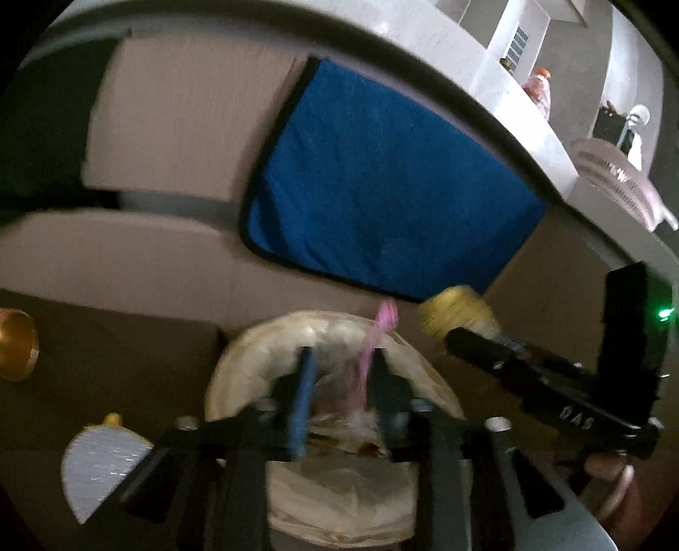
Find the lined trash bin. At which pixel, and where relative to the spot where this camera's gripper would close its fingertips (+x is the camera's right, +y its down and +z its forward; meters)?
(238, 377), offset (-0.087, 0.044, 0.070)

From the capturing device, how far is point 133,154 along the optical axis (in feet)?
0.429

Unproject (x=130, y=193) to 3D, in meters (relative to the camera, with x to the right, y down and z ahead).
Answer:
(-0.175, -0.077, 0.155)

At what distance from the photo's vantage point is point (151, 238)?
0.181 meters

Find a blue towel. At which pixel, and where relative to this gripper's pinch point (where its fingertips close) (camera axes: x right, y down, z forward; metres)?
[382, 199], offset (0.037, -0.110, 0.087)

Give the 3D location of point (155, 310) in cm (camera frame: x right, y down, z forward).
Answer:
(-19.9, 2.7, 23.0)

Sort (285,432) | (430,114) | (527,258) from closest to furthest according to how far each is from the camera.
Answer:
(285,432) → (430,114) → (527,258)

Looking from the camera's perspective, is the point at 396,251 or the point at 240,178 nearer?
the point at 240,178

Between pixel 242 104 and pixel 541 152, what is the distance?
0.296 meters

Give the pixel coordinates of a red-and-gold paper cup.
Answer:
(17, 343)

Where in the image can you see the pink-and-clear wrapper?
[374,343]

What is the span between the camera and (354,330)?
0.994ft

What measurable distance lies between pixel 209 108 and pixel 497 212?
0.310 metres

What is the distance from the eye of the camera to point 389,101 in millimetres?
159

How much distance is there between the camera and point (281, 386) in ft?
0.300

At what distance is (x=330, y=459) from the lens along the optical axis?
0.673 feet

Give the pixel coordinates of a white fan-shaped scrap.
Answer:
(93, 466)

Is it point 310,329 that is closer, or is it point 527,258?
point 310,329

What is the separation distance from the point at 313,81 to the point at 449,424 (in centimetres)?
20.1

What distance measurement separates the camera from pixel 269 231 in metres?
0.205

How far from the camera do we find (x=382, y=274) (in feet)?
0.915

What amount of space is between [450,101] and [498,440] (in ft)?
0.803
